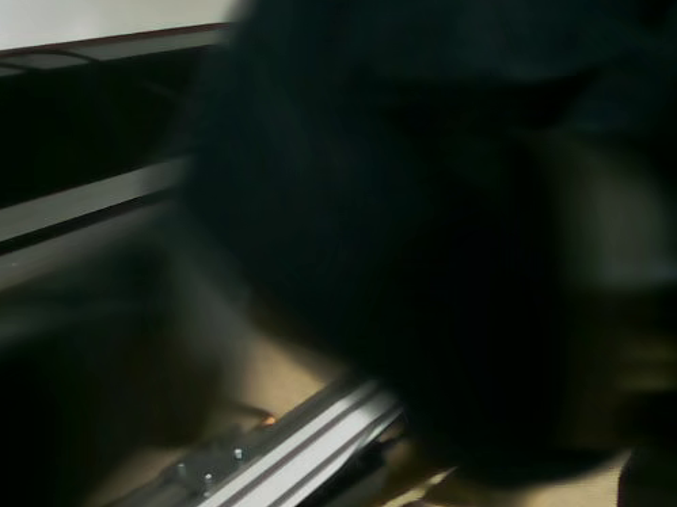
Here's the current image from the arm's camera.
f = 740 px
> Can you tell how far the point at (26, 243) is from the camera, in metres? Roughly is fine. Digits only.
1.07
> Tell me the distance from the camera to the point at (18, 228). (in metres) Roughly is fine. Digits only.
1.08
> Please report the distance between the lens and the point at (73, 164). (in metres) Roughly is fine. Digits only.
1.19
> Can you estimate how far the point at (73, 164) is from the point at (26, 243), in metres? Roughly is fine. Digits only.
0.18
